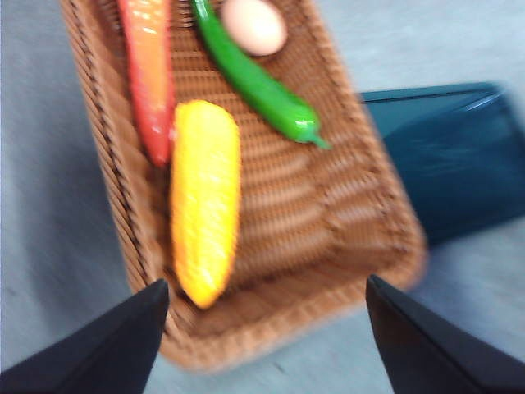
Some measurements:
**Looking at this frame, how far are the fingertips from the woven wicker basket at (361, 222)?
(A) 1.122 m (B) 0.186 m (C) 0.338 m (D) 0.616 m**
B

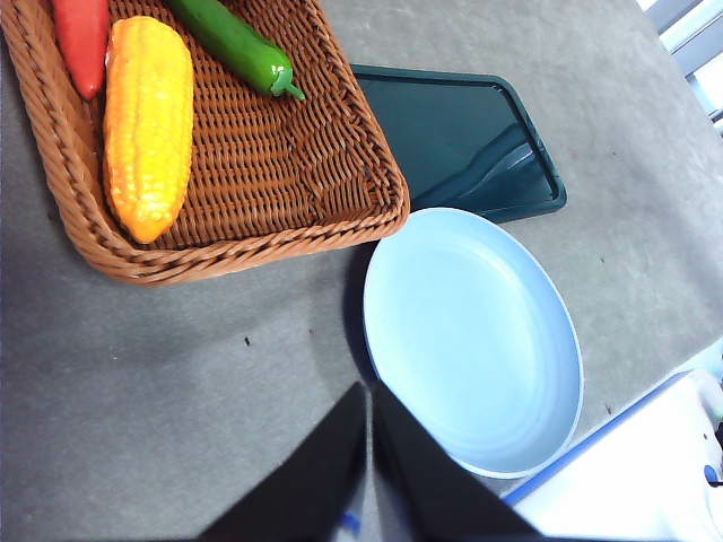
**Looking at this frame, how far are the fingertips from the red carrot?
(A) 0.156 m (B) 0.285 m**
B

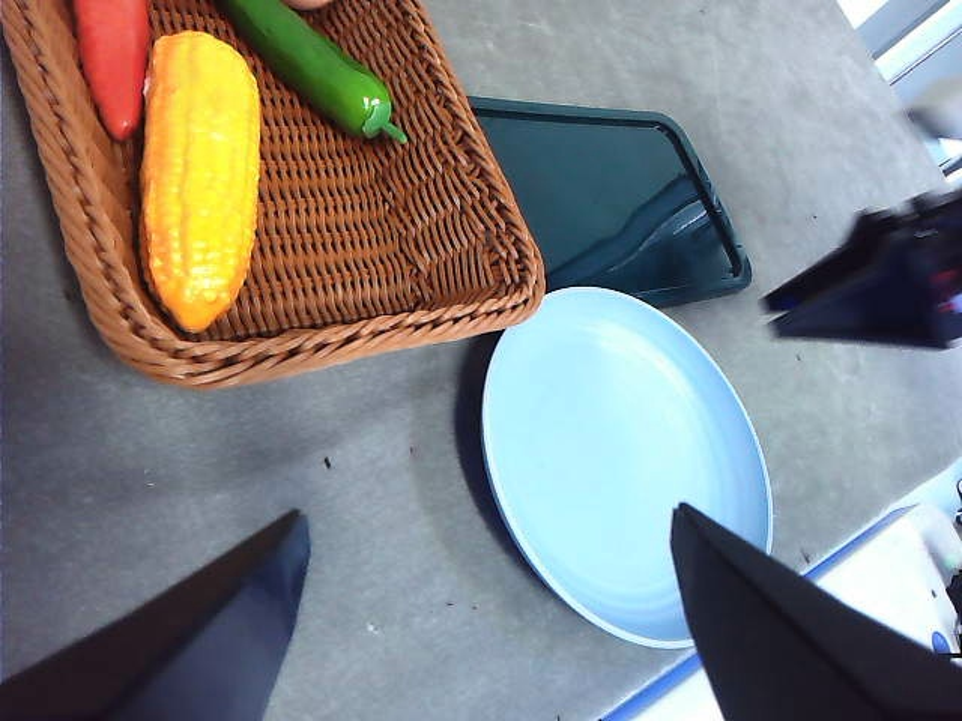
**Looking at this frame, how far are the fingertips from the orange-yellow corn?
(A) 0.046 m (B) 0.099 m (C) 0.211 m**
C

